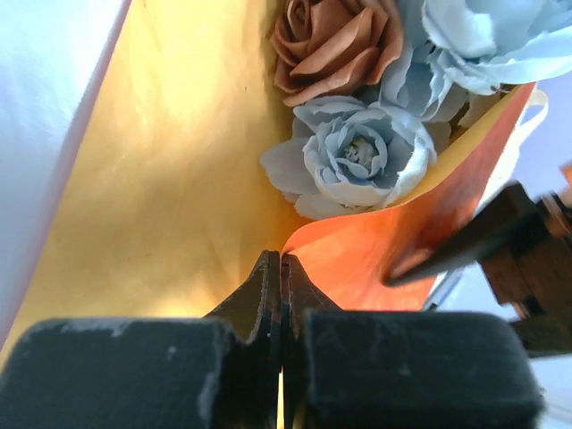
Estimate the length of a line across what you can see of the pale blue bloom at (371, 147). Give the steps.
Actual size ≈ 7.8 cm
Edges: (266, 170), (429, 136)
Apparent size = sqrt((429 - 266)^2 + (170 - 136)^2) = 167 px
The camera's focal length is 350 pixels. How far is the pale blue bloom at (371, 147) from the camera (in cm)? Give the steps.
Distance = focal length * actual size / apparent size = 350 * 7.8 / 167 = 16.3 cm
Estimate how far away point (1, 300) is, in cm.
9.4
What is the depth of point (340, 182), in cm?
15.8
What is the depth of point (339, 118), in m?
0.157
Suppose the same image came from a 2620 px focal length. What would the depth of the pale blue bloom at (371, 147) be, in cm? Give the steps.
Distance = focal length * actual size / apparent size = 2620 * 7.8 / 167 = 122.4 cm
